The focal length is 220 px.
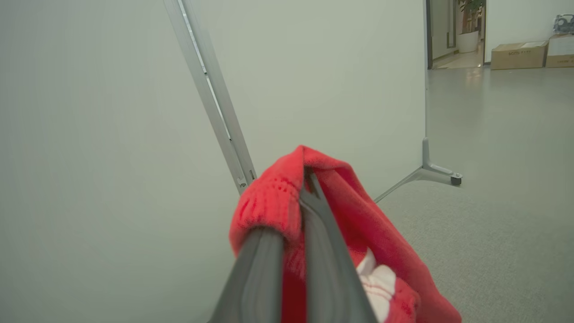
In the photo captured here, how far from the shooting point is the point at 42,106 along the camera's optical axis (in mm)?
386

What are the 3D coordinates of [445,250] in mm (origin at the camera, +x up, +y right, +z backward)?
(-204, 333, -449)

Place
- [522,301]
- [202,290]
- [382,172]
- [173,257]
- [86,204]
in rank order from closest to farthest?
[522,301], [86,204], [173,257], [202,290], [382,172]

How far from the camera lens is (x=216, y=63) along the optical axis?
511 mm

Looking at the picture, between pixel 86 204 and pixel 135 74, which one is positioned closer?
pixel 135 74

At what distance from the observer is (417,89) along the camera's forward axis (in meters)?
1.035

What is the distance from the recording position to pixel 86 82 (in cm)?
40.7

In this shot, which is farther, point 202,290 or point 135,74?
point 202,290

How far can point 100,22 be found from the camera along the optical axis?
39.5 cm

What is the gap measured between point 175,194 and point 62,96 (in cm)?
31.9

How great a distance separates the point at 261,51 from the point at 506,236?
706 millimetres

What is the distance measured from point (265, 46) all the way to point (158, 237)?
0.589 metres

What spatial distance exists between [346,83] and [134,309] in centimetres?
99.1

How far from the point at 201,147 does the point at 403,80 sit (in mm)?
897

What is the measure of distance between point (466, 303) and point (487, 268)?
0.098m

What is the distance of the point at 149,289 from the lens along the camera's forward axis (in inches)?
23.91

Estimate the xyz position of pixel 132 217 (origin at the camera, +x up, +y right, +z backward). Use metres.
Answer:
(-0.163, -0.397, -0.551)

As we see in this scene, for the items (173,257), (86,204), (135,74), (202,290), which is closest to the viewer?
(135,74)

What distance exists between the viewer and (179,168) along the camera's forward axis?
23.08 inches

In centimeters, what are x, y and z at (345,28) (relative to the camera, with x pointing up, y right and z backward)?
(42.8, 19.8, -73.5)

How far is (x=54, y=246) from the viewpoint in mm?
478

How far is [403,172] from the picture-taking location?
1107mm

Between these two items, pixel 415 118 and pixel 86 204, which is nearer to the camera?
pixel 86 204
